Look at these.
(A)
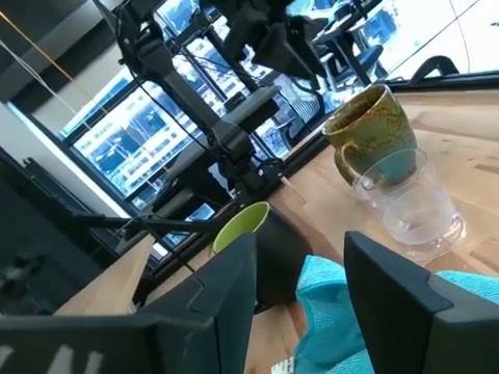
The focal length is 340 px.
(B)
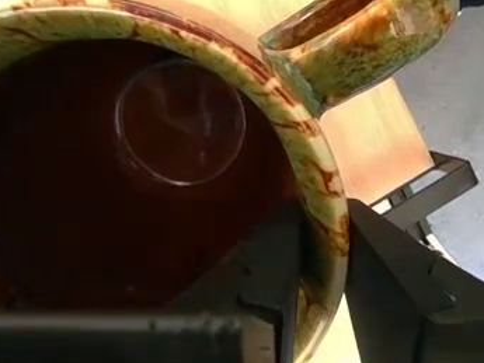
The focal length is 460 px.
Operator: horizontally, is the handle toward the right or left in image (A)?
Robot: right
